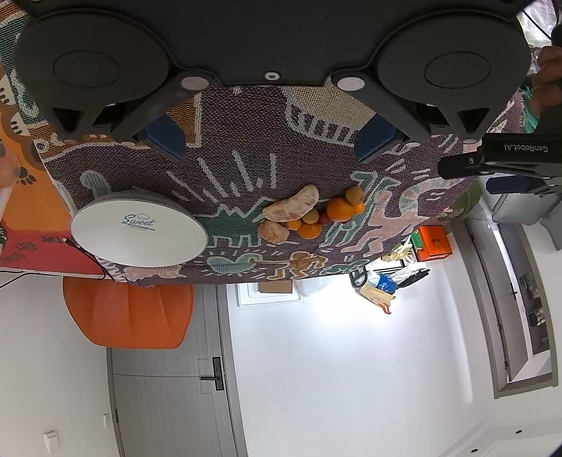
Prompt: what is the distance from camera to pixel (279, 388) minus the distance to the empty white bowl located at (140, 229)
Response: Pixel (279, 388) is 122.1 cm farther back.

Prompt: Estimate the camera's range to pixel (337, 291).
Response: 205.6 cm from the camera.

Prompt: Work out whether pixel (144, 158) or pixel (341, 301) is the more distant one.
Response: Pixel (341, 301) is more distant.

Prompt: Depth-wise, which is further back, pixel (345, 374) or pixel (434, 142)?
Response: It's pixel (345, 374).

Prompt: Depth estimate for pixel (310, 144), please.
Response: I'd estimate 28.9 cm.

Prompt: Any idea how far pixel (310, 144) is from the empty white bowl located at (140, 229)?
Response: Around 28.4 cm.

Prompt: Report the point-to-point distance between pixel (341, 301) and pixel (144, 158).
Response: Looks like 198.7 cm.

